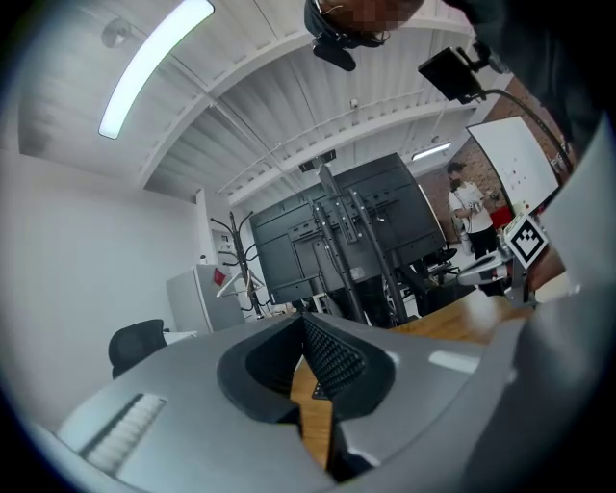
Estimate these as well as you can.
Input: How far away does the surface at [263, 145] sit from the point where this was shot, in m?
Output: Approximately 1.708 m
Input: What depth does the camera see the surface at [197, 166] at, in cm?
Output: Approximately 158.1 cm
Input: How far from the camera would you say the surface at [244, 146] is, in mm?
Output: Approximately 1649 mm
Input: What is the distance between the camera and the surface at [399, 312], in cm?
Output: Approximately 61.1 cm
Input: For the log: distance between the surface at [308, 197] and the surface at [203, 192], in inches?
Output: Approximately 82.1 in
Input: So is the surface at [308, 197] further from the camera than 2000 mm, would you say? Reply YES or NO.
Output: NO
